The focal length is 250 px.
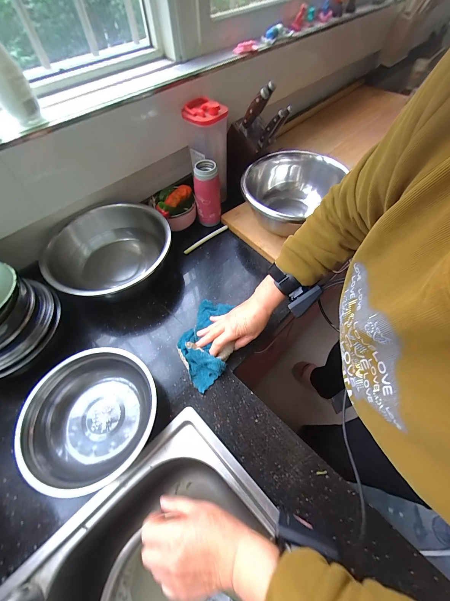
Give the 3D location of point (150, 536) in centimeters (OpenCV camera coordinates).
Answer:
(-8.9, 28.0, 29.8)

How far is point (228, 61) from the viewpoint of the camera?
0.663 metres

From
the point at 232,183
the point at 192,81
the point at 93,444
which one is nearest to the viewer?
the point at 93,444

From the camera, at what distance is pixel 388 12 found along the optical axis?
40.52 inches

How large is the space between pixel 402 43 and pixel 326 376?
1.433 m

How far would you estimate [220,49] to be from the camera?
0.714 meters

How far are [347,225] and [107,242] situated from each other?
57.9 cm

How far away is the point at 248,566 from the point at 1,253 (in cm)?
69.6

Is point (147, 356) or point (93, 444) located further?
point (147, 356)

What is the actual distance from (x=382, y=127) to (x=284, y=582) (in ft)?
4.262

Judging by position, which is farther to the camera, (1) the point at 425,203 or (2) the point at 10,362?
(2) the point at 10,362

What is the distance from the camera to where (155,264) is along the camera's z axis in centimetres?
54.4

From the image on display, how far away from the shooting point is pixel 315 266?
16.86 inches

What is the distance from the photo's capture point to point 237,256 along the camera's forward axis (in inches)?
26.96

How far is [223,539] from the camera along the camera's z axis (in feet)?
0.909

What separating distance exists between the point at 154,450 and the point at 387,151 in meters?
0.540

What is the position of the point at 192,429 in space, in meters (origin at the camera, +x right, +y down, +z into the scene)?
(-0.060, 0.239, 0.464)

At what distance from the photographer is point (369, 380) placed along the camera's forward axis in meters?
0.288

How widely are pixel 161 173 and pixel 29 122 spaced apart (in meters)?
0.318

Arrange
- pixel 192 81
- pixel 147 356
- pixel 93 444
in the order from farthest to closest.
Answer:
pixel 192 81 → pixel 147 356 → pixel 93 444

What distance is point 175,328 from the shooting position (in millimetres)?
576

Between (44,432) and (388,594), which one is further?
(44,432)

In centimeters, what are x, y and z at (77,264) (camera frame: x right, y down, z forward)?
(-35.1, -8.4, 59.4)
